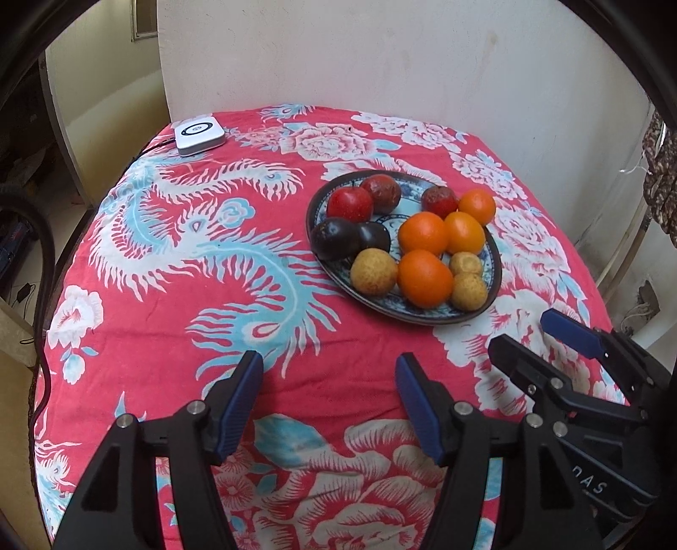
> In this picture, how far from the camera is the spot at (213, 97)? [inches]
11.3 in.
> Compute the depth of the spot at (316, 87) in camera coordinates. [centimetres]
30.4 cm.
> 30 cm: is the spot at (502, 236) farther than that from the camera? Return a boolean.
False
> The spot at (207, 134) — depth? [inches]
9.5 in.
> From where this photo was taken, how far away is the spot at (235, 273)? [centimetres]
15.5 cm.
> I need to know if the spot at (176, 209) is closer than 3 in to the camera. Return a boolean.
False
